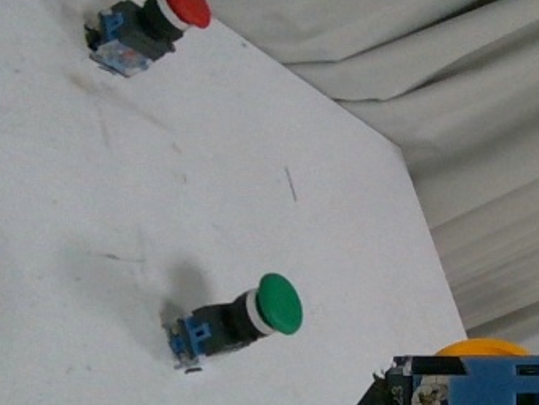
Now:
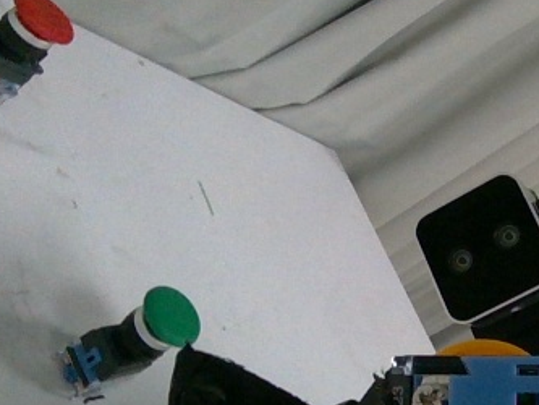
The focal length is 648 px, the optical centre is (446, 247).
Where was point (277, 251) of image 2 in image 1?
[347, 243]
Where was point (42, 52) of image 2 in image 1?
[179, 33]
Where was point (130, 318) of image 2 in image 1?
[241, 299]
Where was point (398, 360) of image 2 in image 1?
on the gripper
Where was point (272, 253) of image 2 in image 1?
[343, 244]
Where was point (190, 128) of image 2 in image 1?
[281, 114]
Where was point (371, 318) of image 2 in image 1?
[421, 318]
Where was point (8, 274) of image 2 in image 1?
[130, 242]
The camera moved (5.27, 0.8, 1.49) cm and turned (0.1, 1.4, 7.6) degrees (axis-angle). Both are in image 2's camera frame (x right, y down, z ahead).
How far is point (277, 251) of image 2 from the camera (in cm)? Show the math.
Match in image 1: (347, 243)
Lens distortion: small
Corrected for the turn = (347, 243) rotated by (-0.1, -1.4, -7.6) degrees = (331, 258)
Parallax in x = 331 - 277 = 54 px
Pixels from centre = 331 - 446 = -115 px
Depth = (focal length * move right - pixels from centre * move ahead) / parallax = (648 * 5.27 - (-115) * 1.49) / 54 = (3414.96 - (-171.35)) / 54 = 3586.31 / 54 = 66.4 cm
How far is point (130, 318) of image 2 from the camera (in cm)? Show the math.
Match in image 1: (241, 299)
Lens distortion: small
Corrected for the turn = (241, 299) rotated by (-0.1, -1.4, -7.6) degrees = (232, 328)
Parallax in x = 232 - 130 = 102 px
Pixels from centre = 232 - 446 = -214 px
Depth = (focal length * move right - pixels from centre * move ahead) / parallax = (648 * 5.27 - (-214) * 1.49) / 102 = (3414.96 - (-318.86)) / 102 = 3733.82 / 102 = 36.6 cm
